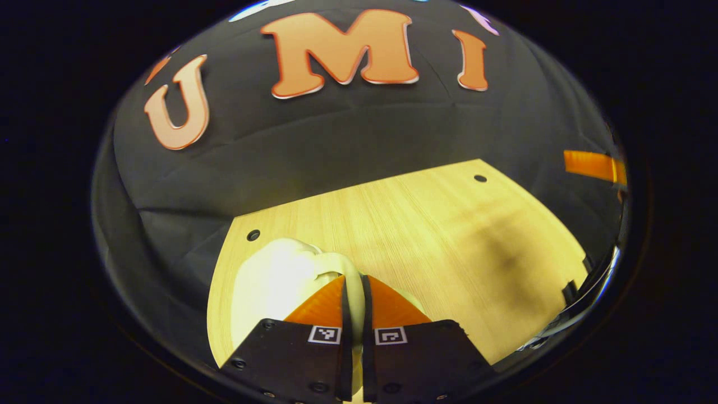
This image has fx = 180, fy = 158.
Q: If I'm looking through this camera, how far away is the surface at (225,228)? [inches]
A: Depth: 25.3 in.
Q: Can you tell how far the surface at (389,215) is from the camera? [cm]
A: Somewhere near 53.8 cm.
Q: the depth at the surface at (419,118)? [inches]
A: The depth is 18.5 in.
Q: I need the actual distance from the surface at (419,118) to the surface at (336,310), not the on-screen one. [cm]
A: Around 57.1 cm, point to point.
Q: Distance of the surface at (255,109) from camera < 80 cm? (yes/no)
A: Yes.
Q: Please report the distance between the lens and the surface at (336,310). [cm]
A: Roughly 8.9 cm from the viewpoint.
